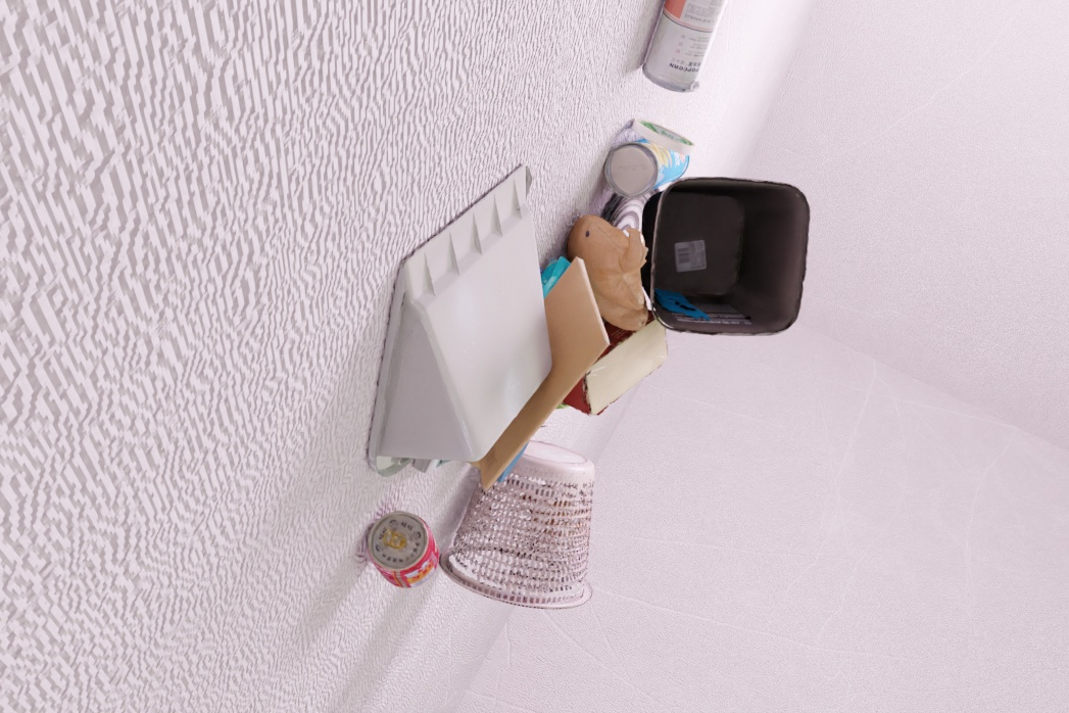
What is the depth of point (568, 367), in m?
0.95
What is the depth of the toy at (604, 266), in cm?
113.7
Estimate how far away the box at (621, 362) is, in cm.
126.6
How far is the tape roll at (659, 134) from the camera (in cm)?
119.7
